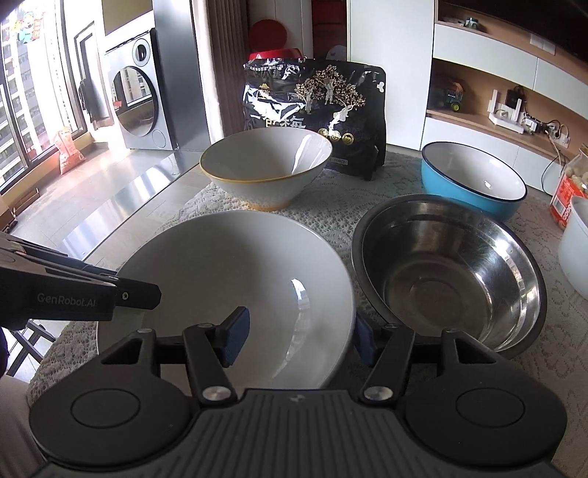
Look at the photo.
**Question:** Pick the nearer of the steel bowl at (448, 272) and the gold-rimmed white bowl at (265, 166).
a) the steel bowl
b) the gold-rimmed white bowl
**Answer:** a

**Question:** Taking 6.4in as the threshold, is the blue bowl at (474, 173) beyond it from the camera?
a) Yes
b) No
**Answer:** a

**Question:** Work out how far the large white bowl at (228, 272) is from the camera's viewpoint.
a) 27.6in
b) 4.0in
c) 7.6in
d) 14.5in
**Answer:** c

